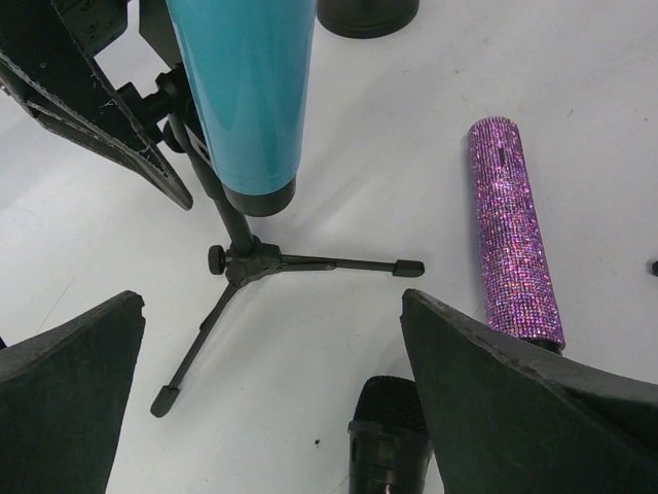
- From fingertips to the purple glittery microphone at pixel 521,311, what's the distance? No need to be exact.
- 0.19 metres
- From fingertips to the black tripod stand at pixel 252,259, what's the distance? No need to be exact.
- 0.16 metres
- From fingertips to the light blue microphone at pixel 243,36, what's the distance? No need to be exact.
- 0.08 metres
